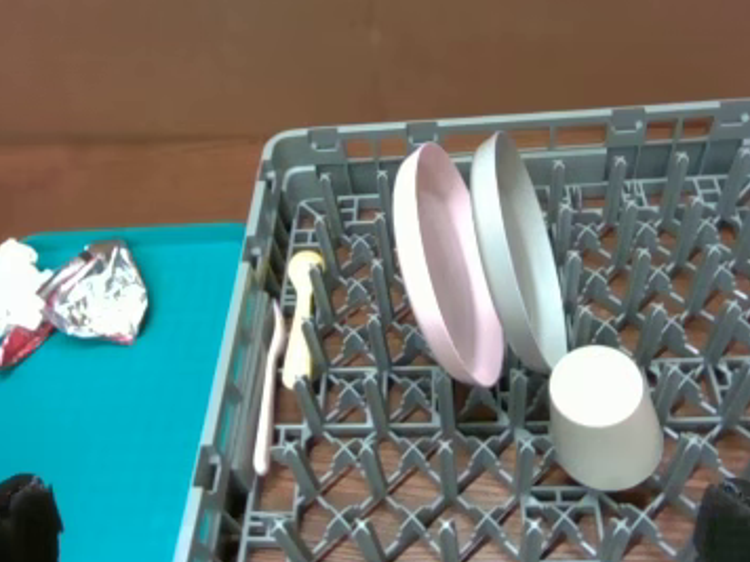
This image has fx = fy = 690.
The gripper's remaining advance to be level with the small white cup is 26.8 centimeters.
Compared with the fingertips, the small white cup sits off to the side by 13.7 centimeters to the right.
